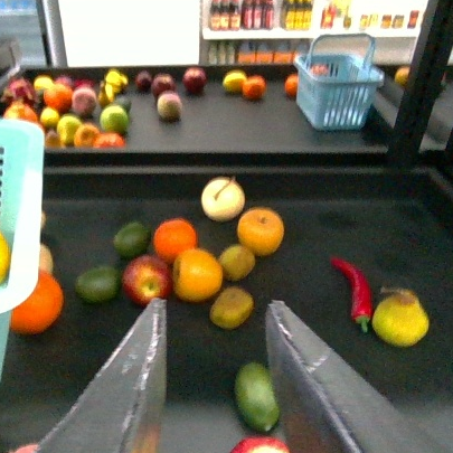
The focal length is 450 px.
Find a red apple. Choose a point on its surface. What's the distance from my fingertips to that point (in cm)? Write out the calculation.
Where the fingertips would meet: pixel (211, 316), depth ≈ 10.0 cm
Red apple: pixel (147, 277), depth ≈ 71.6 cm
Forward = object depth - fingertip depth = 71.6 - 10.0 = 61.6 cm
Right of the fingertips ≈ -5.6 cm
Down from the fingertips ≈ 7.6 cm
Straight-line distance = √(forward² + right² + down²) = √(61.6² + (-5.6)² + 7.6²) = 62.3 cm
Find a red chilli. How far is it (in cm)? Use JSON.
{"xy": [355, 289], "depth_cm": 74.2}
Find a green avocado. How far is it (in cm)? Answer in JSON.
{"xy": [254, 394], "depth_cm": 54.9}
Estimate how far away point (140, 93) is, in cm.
162.4
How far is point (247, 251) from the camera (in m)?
0.795
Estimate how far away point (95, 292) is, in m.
0.724
